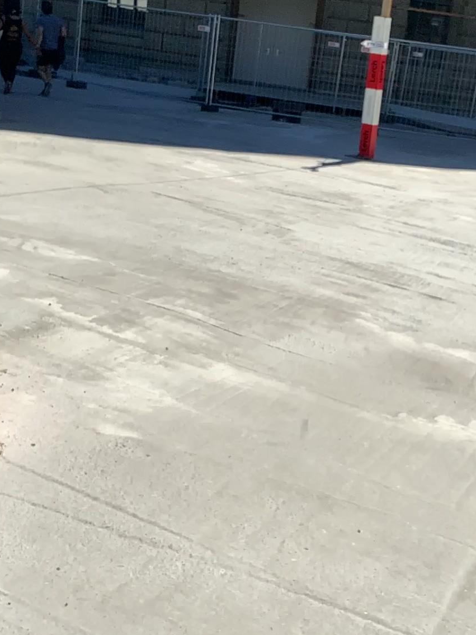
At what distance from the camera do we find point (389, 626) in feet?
7.02

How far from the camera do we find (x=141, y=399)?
325 centimetres

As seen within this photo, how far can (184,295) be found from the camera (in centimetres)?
455

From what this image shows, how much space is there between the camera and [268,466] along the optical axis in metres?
2.83

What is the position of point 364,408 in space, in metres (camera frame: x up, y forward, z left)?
(-0.34, 3.36, -0.47)

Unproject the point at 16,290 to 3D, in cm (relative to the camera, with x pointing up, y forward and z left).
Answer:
(13, 424, 102)

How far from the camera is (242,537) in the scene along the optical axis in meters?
2.45

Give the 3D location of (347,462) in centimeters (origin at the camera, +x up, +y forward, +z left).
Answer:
(-47, 291, -35)

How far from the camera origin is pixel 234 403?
329cm

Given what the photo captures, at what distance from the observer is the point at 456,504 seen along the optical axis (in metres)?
2.71

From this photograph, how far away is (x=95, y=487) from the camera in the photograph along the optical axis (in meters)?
2.63

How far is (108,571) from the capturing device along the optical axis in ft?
7.44
